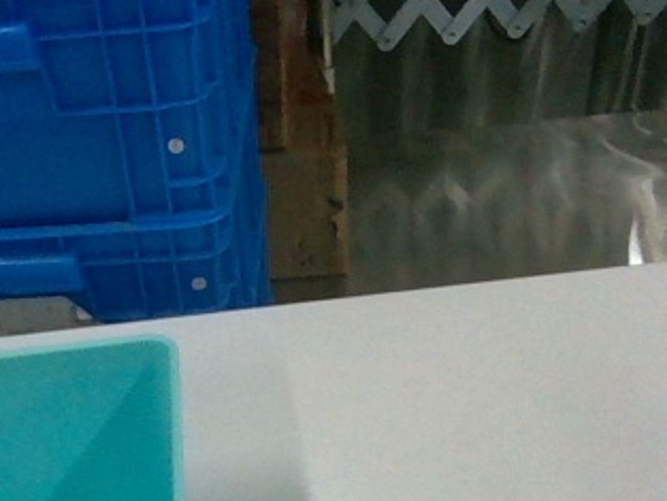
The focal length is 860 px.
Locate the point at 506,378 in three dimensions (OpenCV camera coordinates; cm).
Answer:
(10.1, 7.7, 51.5)

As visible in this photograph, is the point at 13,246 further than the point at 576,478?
Yes

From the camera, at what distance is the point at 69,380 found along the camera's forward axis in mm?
369

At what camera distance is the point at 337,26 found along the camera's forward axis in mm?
1397

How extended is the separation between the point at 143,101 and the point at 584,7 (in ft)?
3.66

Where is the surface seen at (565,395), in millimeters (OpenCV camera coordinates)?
(132, 85, 501)

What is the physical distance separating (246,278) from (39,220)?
0.19m

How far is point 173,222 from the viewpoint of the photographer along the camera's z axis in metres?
0.59

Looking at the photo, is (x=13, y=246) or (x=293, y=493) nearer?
(x=293, y=493)

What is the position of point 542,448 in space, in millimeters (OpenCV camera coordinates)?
(111, 107, 462)

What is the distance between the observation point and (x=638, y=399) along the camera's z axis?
0.50 metres

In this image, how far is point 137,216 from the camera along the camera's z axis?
59.3cm

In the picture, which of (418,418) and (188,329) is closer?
(418,418)

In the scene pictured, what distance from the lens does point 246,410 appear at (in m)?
0.49

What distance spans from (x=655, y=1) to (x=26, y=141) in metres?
1.24

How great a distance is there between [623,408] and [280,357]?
7.97 inches

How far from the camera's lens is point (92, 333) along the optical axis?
1.811ft

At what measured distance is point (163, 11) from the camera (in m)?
0.53

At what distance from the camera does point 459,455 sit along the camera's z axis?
0.46 meters

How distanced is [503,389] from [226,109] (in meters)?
0.28

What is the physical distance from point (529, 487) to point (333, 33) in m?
1.07
